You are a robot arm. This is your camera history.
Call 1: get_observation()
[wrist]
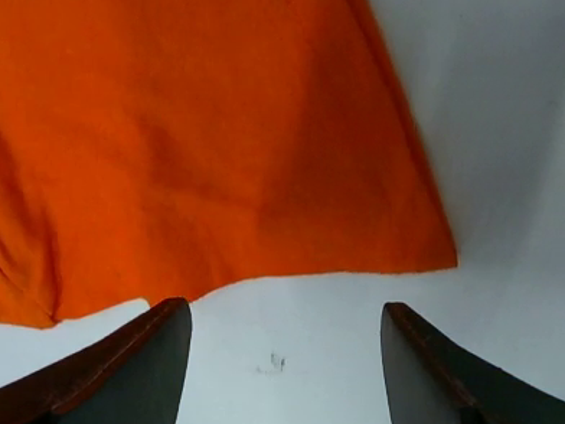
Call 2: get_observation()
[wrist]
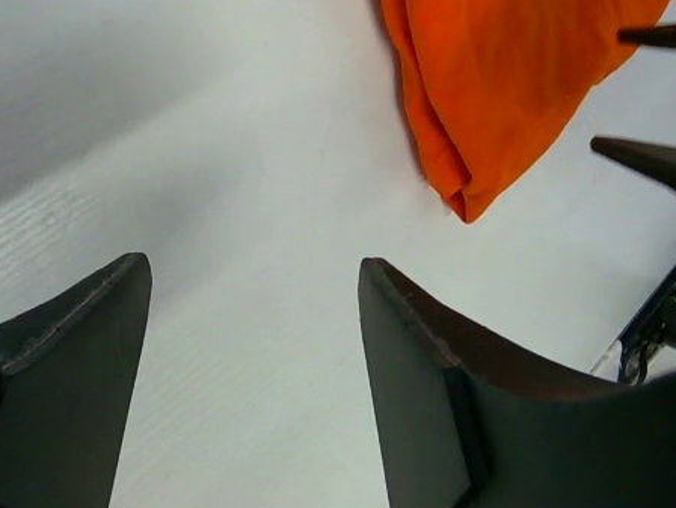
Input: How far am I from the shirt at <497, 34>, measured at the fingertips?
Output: 0.178 meters
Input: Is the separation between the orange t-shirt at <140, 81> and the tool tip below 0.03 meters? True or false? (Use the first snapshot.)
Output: false
